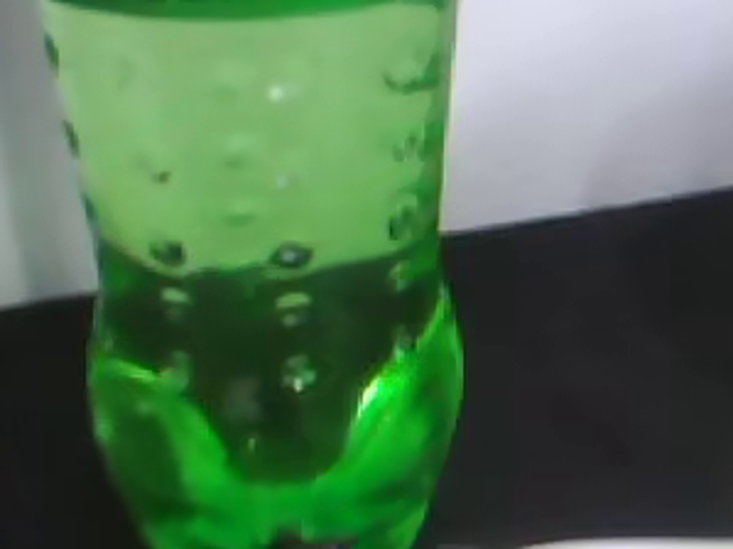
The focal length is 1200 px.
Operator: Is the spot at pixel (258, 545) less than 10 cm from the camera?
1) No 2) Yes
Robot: 1
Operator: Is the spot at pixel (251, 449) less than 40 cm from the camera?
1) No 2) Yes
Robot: 2
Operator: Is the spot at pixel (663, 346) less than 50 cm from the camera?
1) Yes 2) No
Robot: 1
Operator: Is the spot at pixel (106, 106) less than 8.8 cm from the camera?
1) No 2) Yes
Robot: 1
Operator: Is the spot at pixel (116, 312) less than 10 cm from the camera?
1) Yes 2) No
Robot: 2
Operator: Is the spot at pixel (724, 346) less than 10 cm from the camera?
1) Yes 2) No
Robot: 2
